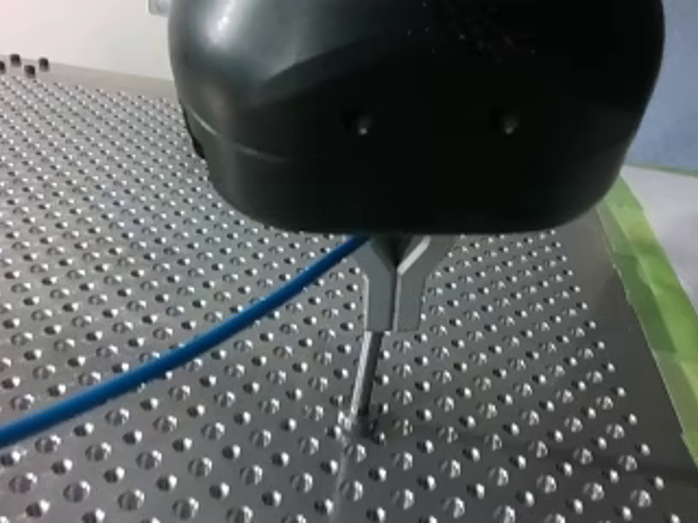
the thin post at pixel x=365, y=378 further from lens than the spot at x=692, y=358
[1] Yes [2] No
2

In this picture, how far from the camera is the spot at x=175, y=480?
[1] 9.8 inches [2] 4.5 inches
1

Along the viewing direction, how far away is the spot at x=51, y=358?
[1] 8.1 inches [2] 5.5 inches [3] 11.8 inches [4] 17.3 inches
3

